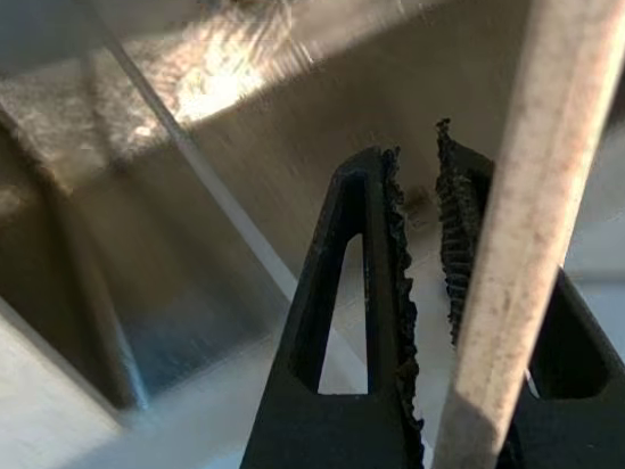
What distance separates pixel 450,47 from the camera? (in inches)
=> Pixel 450,47 sits about 23.5 in away.
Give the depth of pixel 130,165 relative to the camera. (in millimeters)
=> About 583 mm from the camera.
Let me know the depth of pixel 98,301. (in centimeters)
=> Roughly 51.9 cm.
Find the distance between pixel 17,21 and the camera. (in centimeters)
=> The depth is 47.4 cm.
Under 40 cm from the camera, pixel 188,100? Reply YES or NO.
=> NO
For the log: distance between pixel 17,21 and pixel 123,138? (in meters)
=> Approximately 0.128 m.
